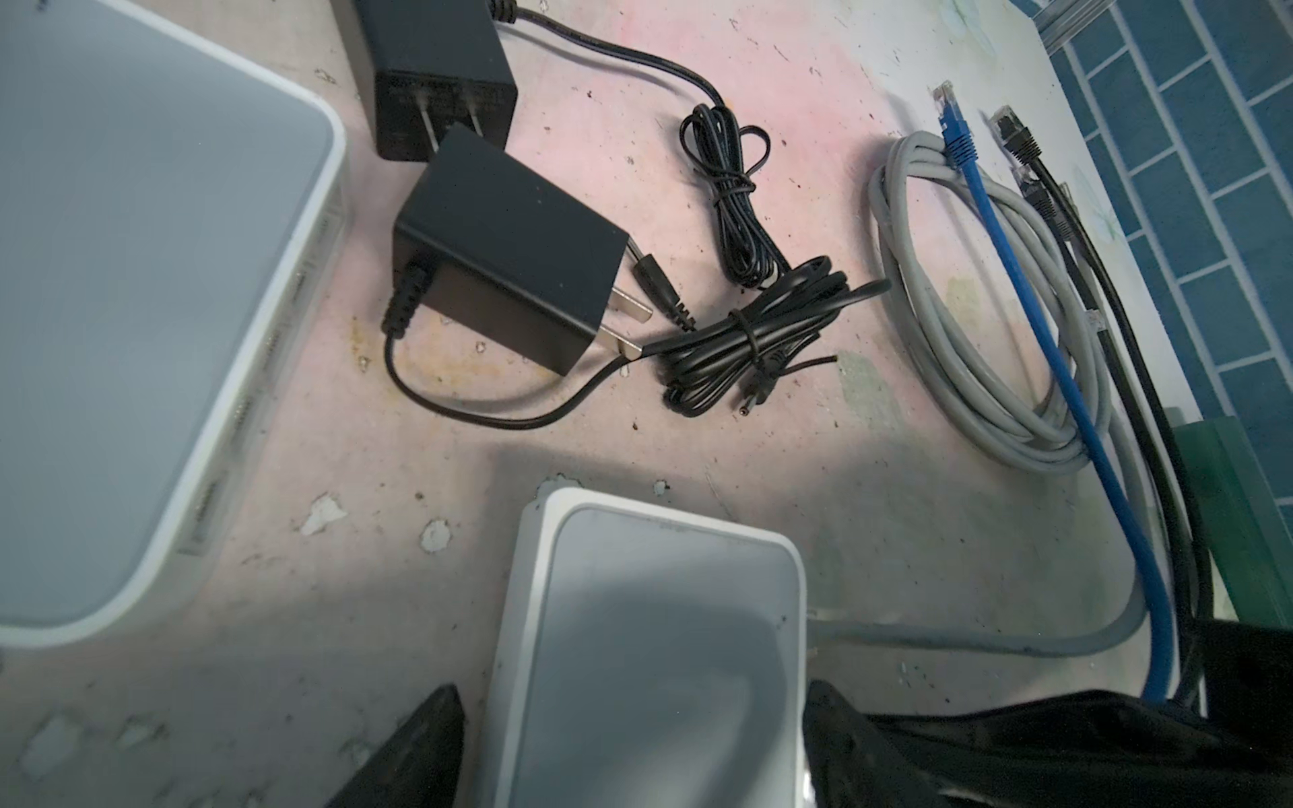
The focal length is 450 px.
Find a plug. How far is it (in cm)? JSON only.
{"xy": [505, 254], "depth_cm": 10.5}
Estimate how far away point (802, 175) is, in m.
0.218
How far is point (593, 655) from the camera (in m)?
0.088
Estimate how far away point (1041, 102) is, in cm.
43.8
